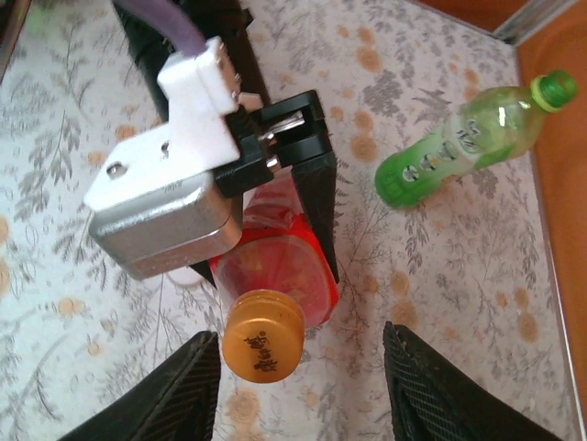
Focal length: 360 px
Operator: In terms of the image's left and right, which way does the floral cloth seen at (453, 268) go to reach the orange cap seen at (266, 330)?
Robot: Left.
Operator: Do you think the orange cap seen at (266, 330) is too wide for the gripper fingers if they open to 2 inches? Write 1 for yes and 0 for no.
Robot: 0
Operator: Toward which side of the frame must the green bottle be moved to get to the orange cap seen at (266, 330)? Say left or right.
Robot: Left.
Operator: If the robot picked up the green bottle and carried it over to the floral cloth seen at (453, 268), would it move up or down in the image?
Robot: Down.
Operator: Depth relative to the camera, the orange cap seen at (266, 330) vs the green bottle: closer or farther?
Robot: Closer.
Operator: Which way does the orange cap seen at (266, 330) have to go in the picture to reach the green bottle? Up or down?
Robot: Up.
